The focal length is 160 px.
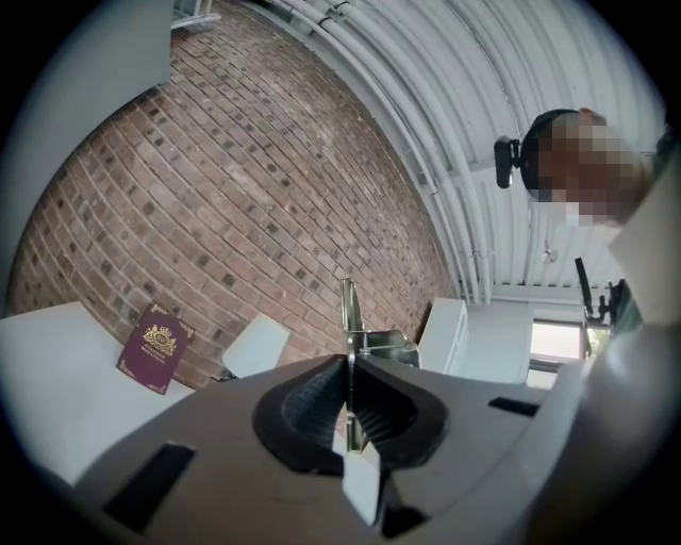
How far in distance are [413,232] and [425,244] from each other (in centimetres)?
23.1

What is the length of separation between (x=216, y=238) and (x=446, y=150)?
1.792 meters

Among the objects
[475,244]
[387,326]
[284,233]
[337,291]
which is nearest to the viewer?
[284,233]

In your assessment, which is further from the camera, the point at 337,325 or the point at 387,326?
the point at 387,326

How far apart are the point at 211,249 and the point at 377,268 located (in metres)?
0.788

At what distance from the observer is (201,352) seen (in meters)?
0.400

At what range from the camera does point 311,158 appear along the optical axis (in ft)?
2.083

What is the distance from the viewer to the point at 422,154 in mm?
981

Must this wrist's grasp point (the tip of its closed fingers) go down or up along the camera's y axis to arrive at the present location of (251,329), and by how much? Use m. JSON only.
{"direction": "down", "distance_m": 0.108}

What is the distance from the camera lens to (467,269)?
162.7 centimetres

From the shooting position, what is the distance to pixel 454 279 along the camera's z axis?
6.404 ft

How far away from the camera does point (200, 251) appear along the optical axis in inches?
16.09

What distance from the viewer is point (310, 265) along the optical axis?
2.140ft

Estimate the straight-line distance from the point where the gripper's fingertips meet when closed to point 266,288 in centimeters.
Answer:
51.8

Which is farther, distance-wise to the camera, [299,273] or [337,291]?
[337,291]

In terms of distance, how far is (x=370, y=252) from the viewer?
0.873m

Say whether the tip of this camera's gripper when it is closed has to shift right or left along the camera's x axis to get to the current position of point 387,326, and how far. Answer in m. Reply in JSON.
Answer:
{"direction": "right", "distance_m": 0.289}

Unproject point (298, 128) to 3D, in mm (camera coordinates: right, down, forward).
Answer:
(-202, -674, 583)

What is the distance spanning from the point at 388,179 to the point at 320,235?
0.705 meters

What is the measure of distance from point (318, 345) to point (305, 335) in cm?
8.5

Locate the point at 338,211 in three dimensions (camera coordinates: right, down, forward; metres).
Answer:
(-0.015, -0.294, 0.737)

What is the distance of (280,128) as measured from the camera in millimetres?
533

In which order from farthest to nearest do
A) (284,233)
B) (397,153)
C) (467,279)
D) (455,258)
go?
(467,279)
(455,258)
(397,153)
(284,233)

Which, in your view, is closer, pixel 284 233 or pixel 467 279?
pixel 284 233

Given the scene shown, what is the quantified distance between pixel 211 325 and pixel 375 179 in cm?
108.9

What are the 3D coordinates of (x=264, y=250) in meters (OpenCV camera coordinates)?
(-0.277, -0.079, 0.538)

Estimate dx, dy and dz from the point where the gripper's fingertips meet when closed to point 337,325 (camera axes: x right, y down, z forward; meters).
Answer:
(-0.028, 0.198, 0.634)
